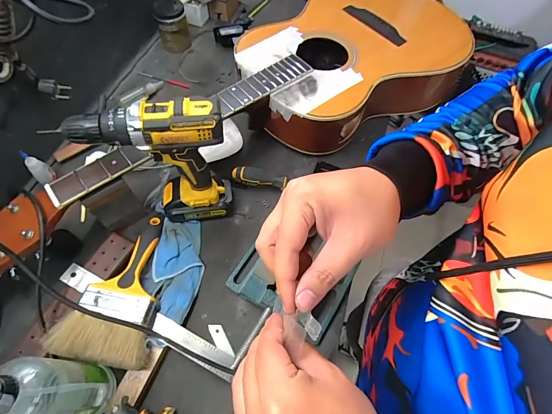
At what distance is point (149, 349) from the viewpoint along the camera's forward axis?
43.7 centimetres

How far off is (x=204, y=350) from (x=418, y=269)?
0.999 ft

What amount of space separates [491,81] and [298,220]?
0.873ft

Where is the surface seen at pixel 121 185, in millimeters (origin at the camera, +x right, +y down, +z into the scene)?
(-229, -31, 481)

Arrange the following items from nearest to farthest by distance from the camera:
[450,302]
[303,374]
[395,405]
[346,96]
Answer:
[303,374] < [450,302] < [395,405] < [346,96]

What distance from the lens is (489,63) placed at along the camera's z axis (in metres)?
1.021

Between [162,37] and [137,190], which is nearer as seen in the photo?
[137,190]

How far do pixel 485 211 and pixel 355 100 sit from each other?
37.2 cm

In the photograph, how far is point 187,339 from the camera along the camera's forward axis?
0.457 m

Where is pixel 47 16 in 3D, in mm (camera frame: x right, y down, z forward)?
(-208, -174, 295)

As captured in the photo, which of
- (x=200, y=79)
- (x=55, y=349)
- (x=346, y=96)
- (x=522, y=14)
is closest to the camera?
(x=55, y=349)

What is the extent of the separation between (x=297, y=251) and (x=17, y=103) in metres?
0.543

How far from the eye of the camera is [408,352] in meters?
0.278

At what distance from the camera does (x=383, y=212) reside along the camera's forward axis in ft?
0.750

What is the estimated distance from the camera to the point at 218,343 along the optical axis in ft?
1.534

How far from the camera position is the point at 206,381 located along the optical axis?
0.445 meters

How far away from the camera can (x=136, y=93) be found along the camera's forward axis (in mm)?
676

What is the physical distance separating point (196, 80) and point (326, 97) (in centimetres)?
33.1

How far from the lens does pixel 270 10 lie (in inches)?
33.87

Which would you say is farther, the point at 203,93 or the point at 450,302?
the point at 203,93

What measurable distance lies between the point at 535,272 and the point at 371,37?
22.99 inches

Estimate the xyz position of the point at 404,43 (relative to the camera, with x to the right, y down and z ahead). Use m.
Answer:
(0.252, -0.322, 0.636)
